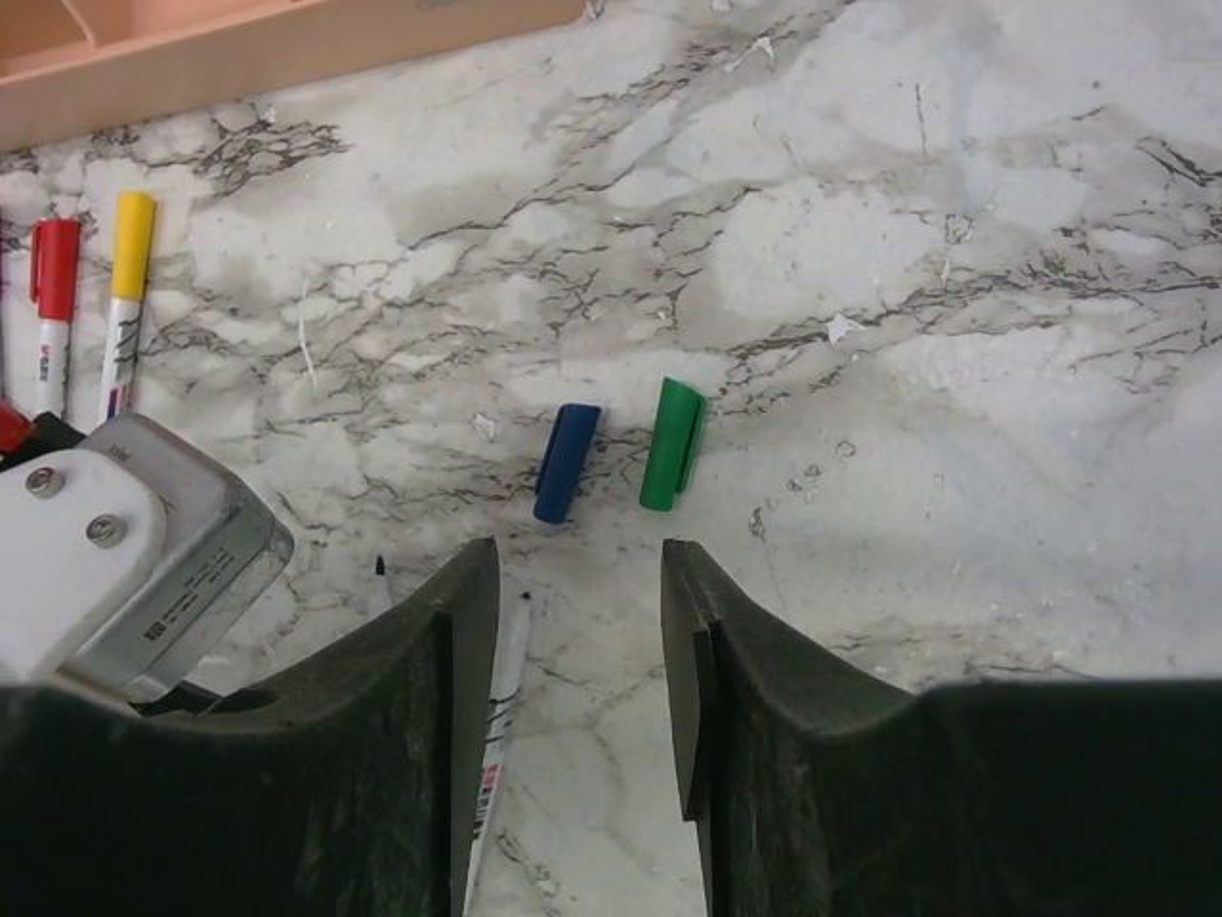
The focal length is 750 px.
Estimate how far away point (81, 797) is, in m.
0.035
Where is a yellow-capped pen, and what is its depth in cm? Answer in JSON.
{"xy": [125, 306], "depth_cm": 29.8}
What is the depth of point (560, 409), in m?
0.250
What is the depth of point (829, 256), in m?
0.229
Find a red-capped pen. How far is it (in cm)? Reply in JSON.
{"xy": [52, 316], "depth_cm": 30.6}
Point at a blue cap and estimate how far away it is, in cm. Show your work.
Position in the image: (568, 463)
Endpoints: (544, 522), (581, 404)
Size in the image = sqrt((581 - 544)**2 + (522 - 404)**2) = 124 px
True size ~ 4.1 cm
Distance from the camera = focal length * true size / size in the image = 750 * 4.1 / 124 = 24.8 cm
